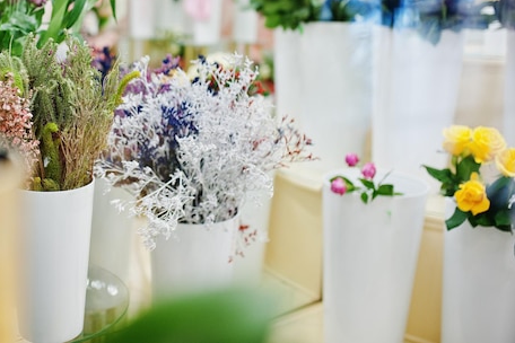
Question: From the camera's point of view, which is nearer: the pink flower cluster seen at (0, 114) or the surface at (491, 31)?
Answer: The closer one is the pink flower cluster seen at (0, 114).

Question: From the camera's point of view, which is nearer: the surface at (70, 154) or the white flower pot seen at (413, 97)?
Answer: The closer one is the surface at (70, 154).

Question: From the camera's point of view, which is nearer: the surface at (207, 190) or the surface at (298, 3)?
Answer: The closer one is the surface at (207, 190).

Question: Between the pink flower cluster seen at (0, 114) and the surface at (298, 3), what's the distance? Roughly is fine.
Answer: Best guess: 118 centimetres.

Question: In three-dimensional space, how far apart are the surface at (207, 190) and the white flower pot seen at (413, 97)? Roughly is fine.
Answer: 77 centimetres

